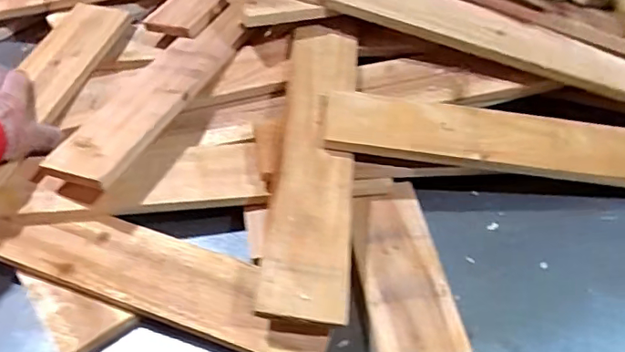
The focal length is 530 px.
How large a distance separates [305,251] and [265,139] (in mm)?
169

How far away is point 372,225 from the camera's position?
553 millimetres

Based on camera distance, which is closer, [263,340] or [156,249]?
[263,340]

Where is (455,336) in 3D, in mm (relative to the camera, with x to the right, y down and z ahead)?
(127, 143, 468)

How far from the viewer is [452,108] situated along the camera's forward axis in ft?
1.96

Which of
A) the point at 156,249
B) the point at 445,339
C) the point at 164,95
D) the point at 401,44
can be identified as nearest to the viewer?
the point at 445,339

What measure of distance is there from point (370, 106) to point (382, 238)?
0.15 metres

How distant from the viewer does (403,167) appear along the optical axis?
0.57m

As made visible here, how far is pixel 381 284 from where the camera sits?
0.51m

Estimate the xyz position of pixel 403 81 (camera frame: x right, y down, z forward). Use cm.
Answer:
(11.1, -11.6, 64.8)

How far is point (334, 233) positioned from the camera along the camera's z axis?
493 mm

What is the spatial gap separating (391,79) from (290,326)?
0.33m

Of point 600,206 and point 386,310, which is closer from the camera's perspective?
point 386,310

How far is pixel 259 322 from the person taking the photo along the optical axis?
0.47 metres

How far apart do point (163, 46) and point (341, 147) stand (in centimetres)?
32.1

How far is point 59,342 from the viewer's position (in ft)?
1.57

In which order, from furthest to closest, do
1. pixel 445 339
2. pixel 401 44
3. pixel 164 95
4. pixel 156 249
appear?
pixel 401 44, pixel 164 95, pixel 156 249, pixel 445 339

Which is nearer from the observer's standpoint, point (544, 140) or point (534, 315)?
point (534, 315)

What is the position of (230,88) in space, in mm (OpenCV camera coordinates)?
(-101, -108, 655)

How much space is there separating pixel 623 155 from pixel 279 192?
0.38 meters

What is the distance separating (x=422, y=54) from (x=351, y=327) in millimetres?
356

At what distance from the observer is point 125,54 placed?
2.438 ft

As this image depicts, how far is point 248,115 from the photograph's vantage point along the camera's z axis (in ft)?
2.08
